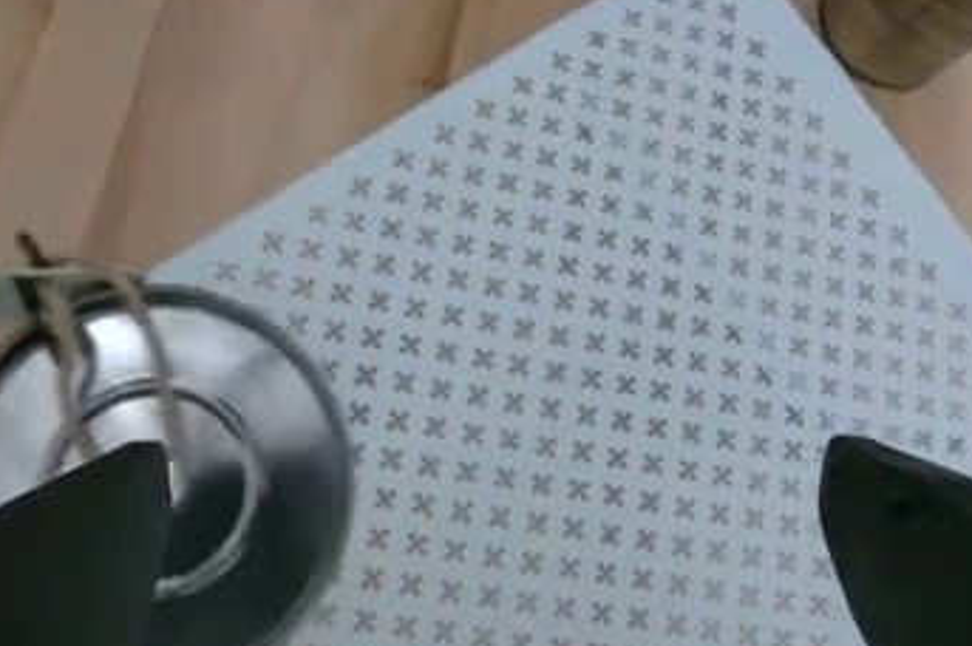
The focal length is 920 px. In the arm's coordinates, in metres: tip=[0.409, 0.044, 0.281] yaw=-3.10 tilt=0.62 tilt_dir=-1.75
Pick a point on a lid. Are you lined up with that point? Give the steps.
Lid: at (281, 485)
Where the gripper would land if lowered vertically: (364, 520)
Offset right in the image ~ -0.024 m
Offset up in the image ~ 0.004 m
Image right, in the arm's axes = (cos(yaw), sin(yaw)) = (cos(-3.10), sin(-3.10)) = (-0.999, -0.042)
Image up, in the arm's axes = (-sin(yaw), cos(yaw)) = (0.042, -0.999)
Move = offset right * image right + offset up * image up = -0.024 * (-0.999, -0.042) + 0.004 * (0.042, -0.999) = (0.024, -0.003) m
Target = tip + move = (0.409, 0.044) + (0.024, -0.003) = (0.433, 0.041) m
Length of the move = sqrt(0.024**2 + (-0.003)**2) = 0.024 m
Lined up (within 0.02 m)? 0.024 >= 0.02, so no
